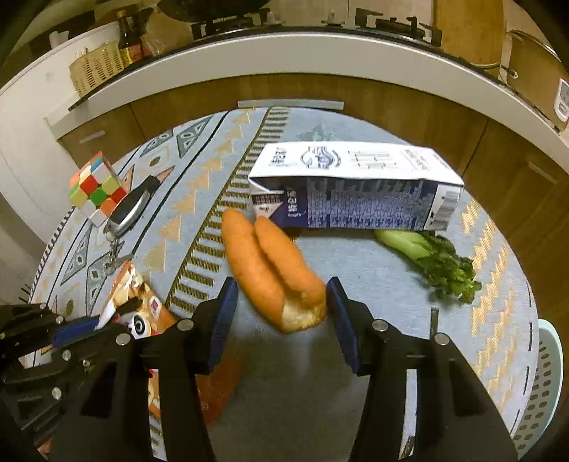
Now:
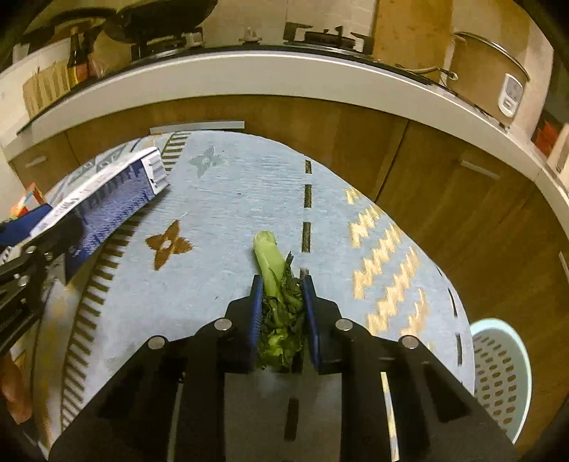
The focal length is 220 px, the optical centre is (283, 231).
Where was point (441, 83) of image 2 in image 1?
[501, 80]
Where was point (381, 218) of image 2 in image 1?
[481, 209]
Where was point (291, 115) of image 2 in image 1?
[388, 101]
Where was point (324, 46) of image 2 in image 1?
[397, 35]
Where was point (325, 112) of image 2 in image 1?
[419, 102]
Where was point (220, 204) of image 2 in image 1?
hidden
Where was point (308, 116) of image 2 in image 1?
[404, 104]
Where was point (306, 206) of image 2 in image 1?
hidden
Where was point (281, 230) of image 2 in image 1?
hidden
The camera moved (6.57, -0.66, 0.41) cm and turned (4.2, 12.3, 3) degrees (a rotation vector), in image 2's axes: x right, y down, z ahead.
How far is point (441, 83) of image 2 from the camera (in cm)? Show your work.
In image 1: (501, 80)
Lens distortion: too large to triangulate
Estimated depth ≈ 51.6 cm
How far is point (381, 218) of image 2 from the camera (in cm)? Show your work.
In image 1: (481, 209)
Lens distortion: too large to triangulate
Estimated depth ≈ 17.4 cm
